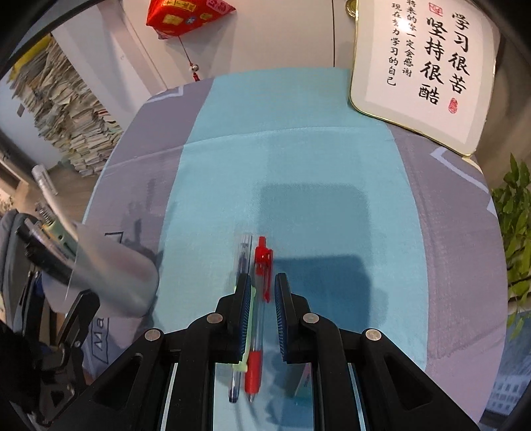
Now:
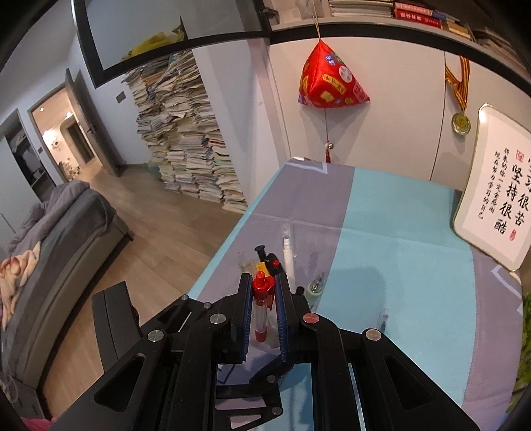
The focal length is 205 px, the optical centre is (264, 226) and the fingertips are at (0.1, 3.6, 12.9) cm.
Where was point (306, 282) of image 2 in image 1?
[143, 218]
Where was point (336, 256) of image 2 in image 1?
[178, 178]
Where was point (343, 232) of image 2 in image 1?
[187, 148]
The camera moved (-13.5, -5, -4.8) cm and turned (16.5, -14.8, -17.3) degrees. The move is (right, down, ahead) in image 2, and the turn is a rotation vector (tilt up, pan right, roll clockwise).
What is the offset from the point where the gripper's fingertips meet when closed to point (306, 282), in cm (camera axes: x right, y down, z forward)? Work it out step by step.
In image 1: (143, 218)
Lens distortion: too large to triangulate
Depth by eye ~ 26.8 cm
Right of the camera ~ 5.8 cm
Down from the camera ~ 7.7 cm
From the fingertips = (right, down, depth) - fingertips = (5.8, 7.7, 26.8) - (0.1, 3.6, 12.9) = (5.7, 4.1, 13.9) cm
Between the fingers? no
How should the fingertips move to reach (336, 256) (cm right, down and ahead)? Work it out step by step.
In image 1: (178, 178)
Lens distortion: too large to triangulate
Depth by eye ~ 28.4 cm
Right of the camera ~ 10.6 cm
Down from the camera ~ 4.4 cm
From the fingertips = (right, down, depth) - fingertips = (10.6, 4.4, 28.4) - (0.1, 3.6, 12.9) = (10.5, 0.8, 15.5) cm
Between the fingers? no
